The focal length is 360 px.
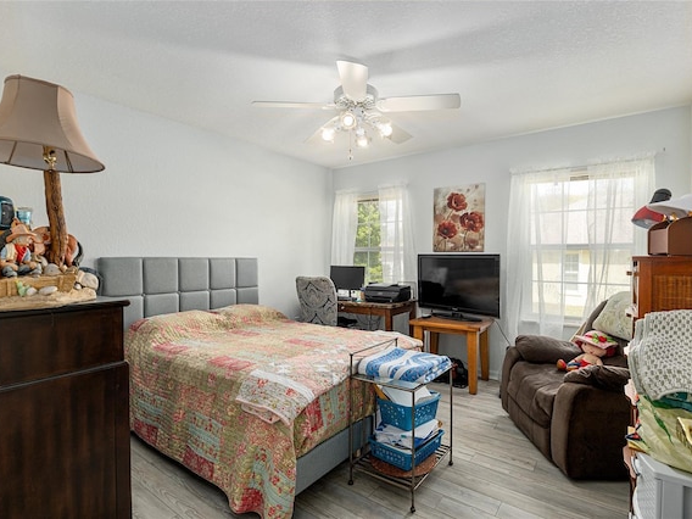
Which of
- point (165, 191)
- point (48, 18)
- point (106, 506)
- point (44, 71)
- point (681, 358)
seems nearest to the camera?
point (681, 358)

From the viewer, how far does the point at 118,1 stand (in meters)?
1.81

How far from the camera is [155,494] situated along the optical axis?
6.63ft

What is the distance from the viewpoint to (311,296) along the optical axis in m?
4.00

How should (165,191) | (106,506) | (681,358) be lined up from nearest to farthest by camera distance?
(681,358) → (106,506) → (165,191)

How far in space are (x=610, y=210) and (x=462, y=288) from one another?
4.97 ft

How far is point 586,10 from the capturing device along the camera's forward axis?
5.96 ft

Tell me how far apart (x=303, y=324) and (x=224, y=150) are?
201cm

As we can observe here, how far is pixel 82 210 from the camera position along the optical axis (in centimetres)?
286

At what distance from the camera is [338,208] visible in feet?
16.4

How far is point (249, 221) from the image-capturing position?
414 cm

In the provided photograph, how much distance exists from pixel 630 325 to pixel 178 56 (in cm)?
356

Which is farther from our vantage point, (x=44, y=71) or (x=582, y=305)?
(x=582, y=305)

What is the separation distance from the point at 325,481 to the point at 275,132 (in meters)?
3.09

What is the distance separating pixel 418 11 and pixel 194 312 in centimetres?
274

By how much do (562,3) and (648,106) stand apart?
188 cm

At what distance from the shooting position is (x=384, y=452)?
6.82 ft

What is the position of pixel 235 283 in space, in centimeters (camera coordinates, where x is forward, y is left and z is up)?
(388, 117, -25)

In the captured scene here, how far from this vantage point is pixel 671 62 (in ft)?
7.44

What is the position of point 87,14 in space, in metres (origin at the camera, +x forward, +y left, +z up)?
(1.90, 1.33, 1.26)

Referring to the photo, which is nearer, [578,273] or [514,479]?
[514,479]

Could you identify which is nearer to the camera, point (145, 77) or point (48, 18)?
point (48, 18)

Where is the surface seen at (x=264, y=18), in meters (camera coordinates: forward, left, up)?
(1.92, 0.42, 1.27)
